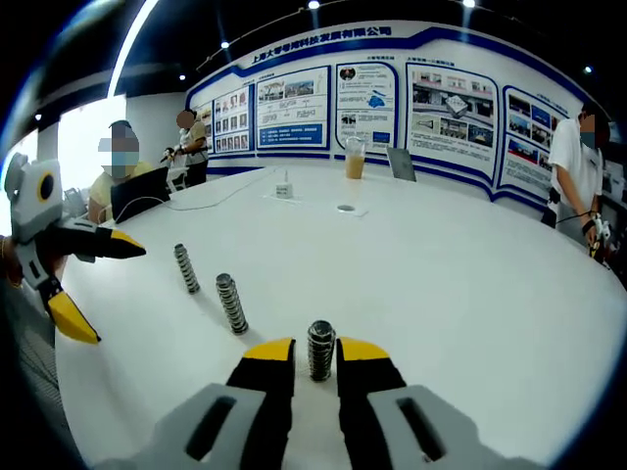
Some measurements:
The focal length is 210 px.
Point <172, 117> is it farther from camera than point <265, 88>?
Yes
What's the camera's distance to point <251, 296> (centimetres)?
20
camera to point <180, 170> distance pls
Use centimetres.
178
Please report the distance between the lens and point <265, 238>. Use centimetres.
32
